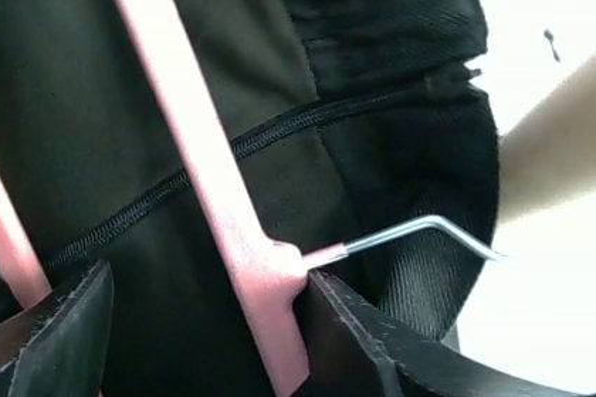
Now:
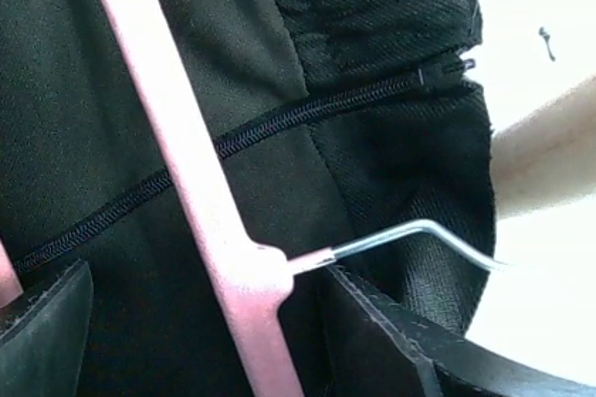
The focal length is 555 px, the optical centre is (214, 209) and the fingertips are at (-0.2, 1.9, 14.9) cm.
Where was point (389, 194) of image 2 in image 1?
[398, 194]
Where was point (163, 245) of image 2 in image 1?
[183, 243]
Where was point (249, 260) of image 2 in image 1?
[265, 256]
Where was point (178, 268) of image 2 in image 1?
[196, 264]
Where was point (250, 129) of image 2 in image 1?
[262, 132]
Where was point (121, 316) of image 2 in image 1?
[141, 310]
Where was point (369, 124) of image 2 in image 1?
[378, 127]
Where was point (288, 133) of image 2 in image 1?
[299, 136]
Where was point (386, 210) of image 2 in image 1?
[396, 208]
